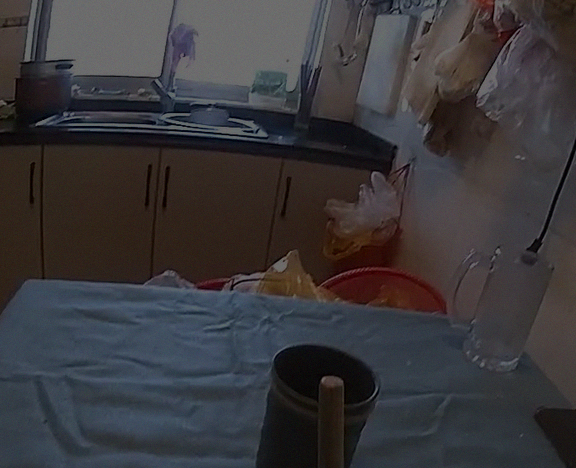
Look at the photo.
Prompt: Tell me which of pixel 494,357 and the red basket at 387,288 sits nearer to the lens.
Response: pixel 494,357

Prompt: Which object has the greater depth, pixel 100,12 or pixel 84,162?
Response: pixel 100,12

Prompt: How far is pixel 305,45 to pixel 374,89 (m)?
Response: 0.46 m

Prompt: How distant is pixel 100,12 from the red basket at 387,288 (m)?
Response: 1.65 m

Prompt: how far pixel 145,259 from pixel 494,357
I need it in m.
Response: 1.23 m

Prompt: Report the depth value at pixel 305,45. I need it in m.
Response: 2.07 m

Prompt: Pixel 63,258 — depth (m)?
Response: 1.58 m

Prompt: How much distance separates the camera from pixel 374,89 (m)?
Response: 1.78 m

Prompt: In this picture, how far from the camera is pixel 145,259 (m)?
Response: 1.62 m

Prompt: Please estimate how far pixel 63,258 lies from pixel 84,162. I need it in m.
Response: 0.32 m

